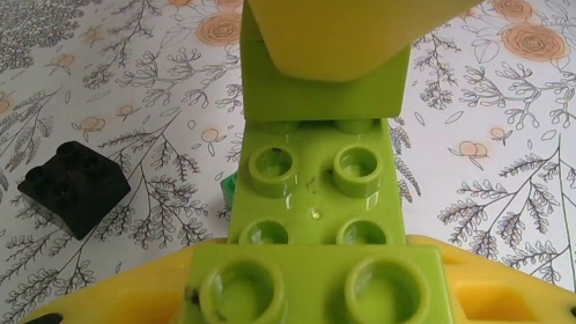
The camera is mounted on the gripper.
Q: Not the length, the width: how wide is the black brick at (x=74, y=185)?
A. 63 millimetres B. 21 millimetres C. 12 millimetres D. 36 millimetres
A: D
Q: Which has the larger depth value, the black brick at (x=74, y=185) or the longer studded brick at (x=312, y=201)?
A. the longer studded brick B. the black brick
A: B
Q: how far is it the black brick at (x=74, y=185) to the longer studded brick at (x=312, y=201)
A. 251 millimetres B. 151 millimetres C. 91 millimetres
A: B
